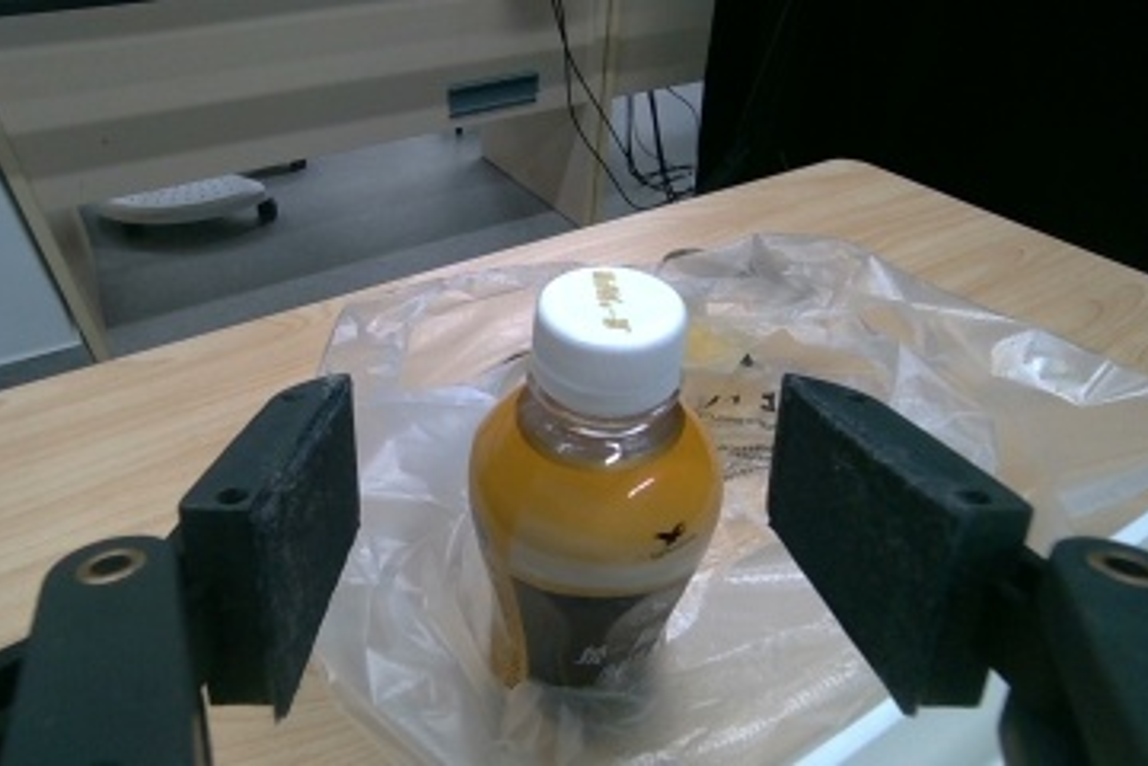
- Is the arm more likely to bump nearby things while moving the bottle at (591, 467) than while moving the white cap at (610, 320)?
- yes
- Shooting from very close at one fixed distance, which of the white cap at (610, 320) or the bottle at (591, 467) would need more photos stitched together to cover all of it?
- the bottle
